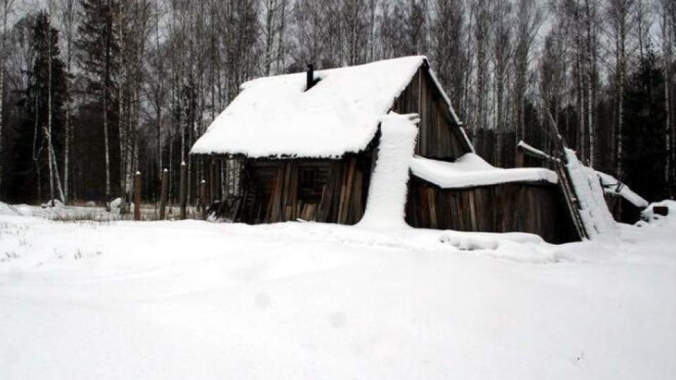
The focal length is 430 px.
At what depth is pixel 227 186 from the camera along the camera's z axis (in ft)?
63.2

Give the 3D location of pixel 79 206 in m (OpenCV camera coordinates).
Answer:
(-13.76, 0.88, 23.03)

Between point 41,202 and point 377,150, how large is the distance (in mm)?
23454

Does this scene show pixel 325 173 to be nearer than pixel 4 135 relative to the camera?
Yes

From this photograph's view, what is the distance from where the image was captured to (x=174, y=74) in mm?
23859

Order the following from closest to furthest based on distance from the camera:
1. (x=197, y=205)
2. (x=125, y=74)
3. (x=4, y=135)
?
(x=125, y=74) → (x=197, y=205) → (x=4, y=135)

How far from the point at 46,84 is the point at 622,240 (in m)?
28.1

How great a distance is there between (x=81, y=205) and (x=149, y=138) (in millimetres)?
18673

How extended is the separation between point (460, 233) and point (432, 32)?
17.8 meters

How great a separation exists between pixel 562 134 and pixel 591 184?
26.4 meters

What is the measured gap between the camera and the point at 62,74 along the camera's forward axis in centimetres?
2452

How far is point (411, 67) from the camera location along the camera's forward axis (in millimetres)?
13547

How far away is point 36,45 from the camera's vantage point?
80.8 ft

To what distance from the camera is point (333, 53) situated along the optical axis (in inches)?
953

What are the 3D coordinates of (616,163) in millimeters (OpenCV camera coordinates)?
(13085, -1241, 20297)

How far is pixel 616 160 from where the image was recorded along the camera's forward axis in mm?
20484

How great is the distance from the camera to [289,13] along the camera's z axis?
71.8 ft

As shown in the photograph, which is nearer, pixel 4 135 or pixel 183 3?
pixel 183 3

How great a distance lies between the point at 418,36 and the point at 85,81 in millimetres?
20726

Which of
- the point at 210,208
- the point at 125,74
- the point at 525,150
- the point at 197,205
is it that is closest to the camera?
the point at 525,150

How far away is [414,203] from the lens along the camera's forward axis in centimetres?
1118

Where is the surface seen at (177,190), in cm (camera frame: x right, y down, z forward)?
(-1354, 3, 3634)

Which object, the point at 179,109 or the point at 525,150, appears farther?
the point at 179,109
